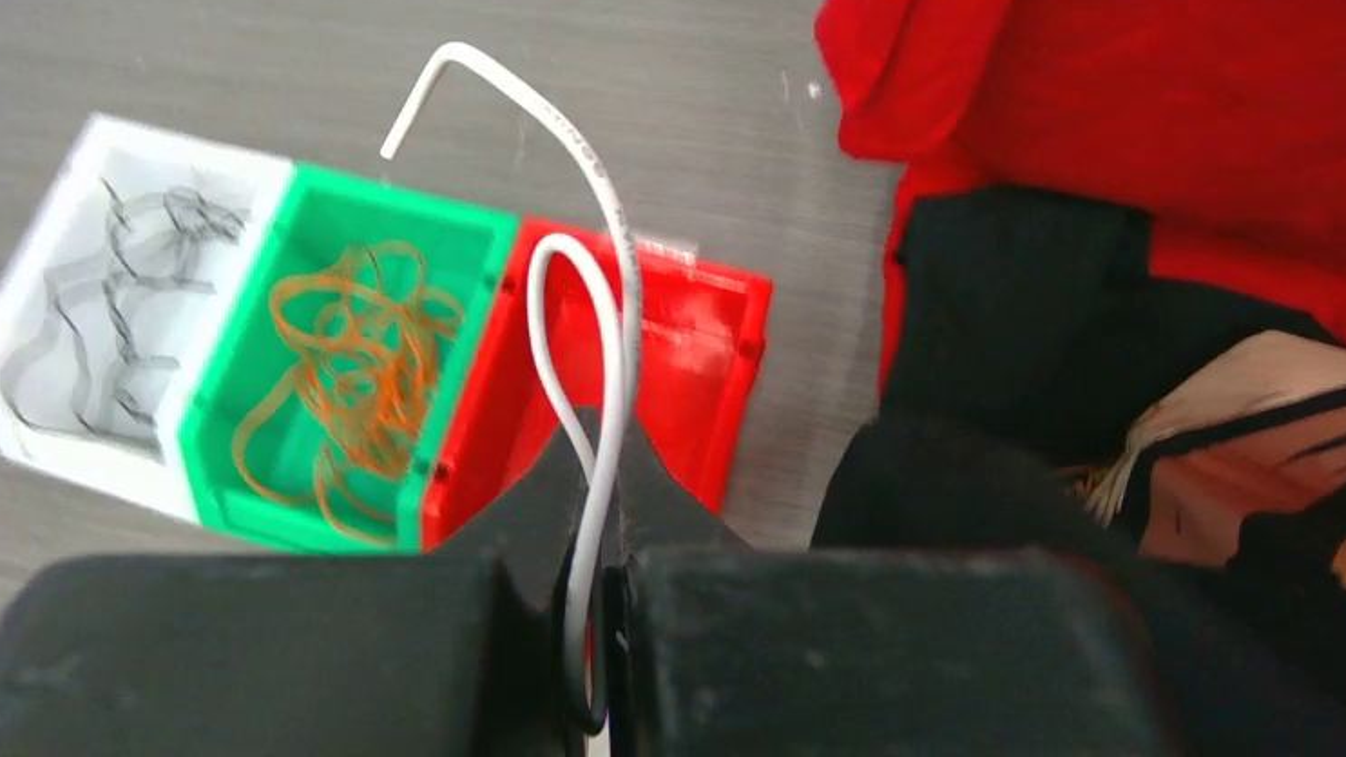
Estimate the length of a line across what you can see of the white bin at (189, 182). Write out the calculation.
True size ≈ 18.5 cm
Opposite edges: (65, 479), (162, 130)
Apparent size = sqrt((162 - 65)^2 + (479 - 130)^2) = 362 px
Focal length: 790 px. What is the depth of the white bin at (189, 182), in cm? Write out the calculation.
Distance = focal length * true size / apparent size = 790 * 18.5 / 362 = 40.4 cm
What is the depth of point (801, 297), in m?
0.426
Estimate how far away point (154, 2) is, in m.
0.531
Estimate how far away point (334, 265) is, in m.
0.409
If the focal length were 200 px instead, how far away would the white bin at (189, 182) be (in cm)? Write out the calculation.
Distance = focal length * true size / apparent size = 200 * 18.5 / 362 = 10.2 cm
